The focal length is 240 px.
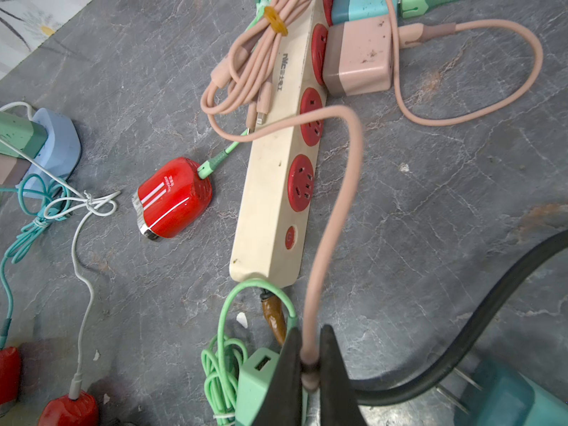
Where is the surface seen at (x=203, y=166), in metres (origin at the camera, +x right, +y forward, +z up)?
(-0.069, 0.218, 0.038)

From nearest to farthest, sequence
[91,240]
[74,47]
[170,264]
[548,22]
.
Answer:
[548,22]
[170,264]
[91,240]
[74,47]

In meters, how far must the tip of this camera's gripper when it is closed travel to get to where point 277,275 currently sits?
0.058

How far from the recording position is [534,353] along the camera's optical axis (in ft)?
0.368

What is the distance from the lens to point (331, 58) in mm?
166

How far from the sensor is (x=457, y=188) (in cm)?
13.8

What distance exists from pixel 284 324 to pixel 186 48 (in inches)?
11.70

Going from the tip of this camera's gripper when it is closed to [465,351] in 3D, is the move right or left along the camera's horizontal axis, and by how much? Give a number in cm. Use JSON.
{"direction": "right", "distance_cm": 8.0}

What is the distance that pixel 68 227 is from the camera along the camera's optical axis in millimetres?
342

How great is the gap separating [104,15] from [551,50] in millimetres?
546

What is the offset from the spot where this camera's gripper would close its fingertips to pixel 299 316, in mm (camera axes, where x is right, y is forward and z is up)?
(2, 79, -21)

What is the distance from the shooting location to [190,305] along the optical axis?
225 millimetres

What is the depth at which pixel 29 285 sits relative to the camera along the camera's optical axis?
365 millimetres

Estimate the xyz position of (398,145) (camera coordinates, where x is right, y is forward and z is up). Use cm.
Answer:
(8.1, 15.9, 4.4)

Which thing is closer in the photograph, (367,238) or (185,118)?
(367,238)

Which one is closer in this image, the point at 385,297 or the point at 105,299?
the point at 385,297

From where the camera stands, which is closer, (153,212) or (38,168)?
(153,212)

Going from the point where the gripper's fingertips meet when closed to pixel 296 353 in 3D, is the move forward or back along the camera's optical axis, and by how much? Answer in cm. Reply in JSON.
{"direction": "back", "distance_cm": 1.7}

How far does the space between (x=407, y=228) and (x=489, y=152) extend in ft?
0.210

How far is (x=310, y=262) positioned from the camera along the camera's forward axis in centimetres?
17.7

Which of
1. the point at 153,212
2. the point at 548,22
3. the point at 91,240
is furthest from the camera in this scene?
the point at 91,240

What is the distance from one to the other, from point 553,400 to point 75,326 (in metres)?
0.411

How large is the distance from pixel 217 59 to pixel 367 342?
0.920 feet

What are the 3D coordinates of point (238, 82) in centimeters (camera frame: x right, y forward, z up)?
(-2.7, 15.0, 7.5)

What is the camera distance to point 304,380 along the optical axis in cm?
7.8

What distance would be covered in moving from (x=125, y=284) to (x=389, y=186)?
10.88 inches

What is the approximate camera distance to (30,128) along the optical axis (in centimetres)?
32.1
